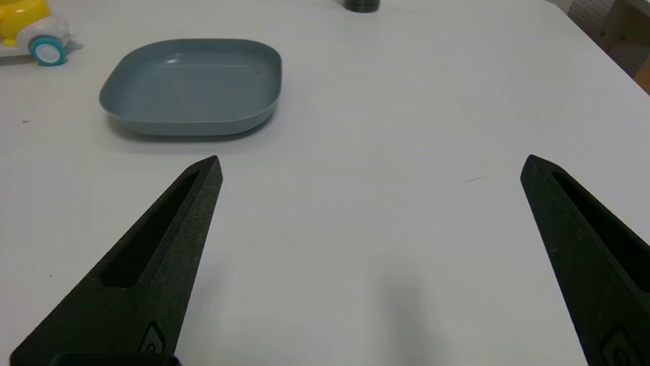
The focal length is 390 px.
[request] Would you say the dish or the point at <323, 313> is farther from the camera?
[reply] the dish
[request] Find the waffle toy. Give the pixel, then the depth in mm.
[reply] no waffle toy in view
